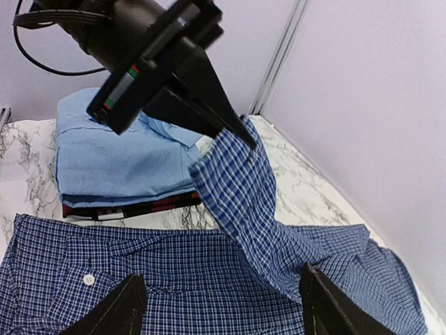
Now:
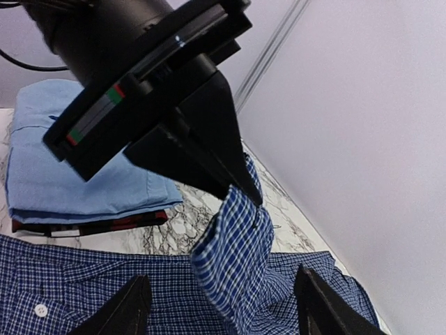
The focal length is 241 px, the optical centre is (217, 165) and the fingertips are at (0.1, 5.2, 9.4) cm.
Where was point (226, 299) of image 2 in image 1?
[227, 216]
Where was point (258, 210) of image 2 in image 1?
[253, 151]
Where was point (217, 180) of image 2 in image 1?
[213, 125]
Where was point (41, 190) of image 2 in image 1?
[87, 177]
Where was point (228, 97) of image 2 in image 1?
[207, 63]
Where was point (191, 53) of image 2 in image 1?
[177, 37]
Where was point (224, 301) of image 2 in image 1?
[226, 218]
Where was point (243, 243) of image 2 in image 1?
[240, 173]
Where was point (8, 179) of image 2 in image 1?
[58, 172]
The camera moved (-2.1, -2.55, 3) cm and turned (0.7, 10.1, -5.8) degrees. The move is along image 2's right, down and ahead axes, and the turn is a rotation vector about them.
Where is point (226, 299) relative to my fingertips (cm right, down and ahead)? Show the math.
Match in image 1: (227, 216)
Lens distortion: too large to triangulate
Depth ≈ 9.0 cm
Right of the camera ≈ 0.4 cm
Down from the camera ≈ 5.6 cm
From the fingertips = (right, down, depth) - fingertips = (0.4, 5.6, 9.0) - (0.1, 5.2, 9.4) = (0.3, 0.4, -0.4) cm
If I closed now, would that point be between the fingertips? yes
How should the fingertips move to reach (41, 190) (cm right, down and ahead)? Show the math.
Match in image 1: (87, 177)
Lens distortion: too large to triangulate
Depth ≈ 20.4 cm
Right of the camera ≈ -18.4 cm
Down from the camera ≈ 2.6 cm
From the fingertips = (right, down, depth) - fingertips = (-18.4, 2.6, 20.4) - (0.1, 5.2, 9.4) = (-18.5, -2.6, 11.0) cm
If I closed now, would that point be between the fingertips? no
